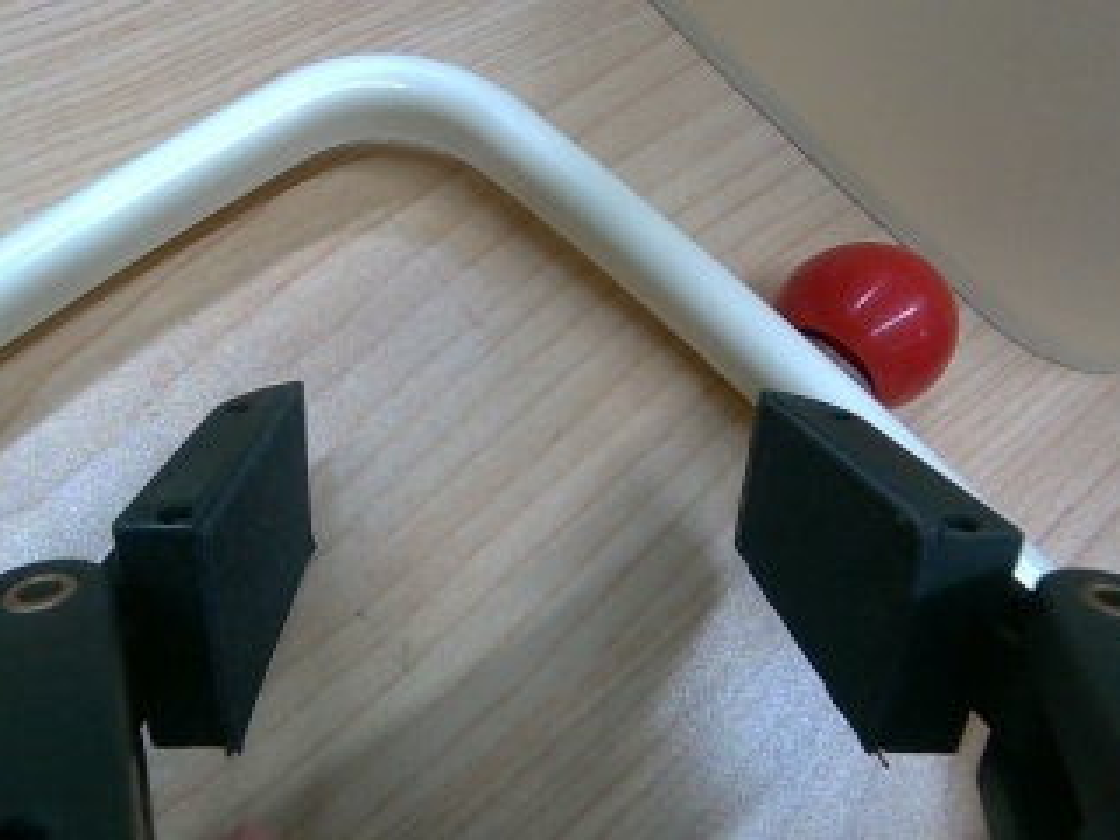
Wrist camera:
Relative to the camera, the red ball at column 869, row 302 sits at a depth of 10.5 centimeters.
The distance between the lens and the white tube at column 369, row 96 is 11.3 centimeters.
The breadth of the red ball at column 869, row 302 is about 2.3 centimeters.
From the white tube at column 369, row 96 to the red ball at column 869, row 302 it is 7.8 centimeters.
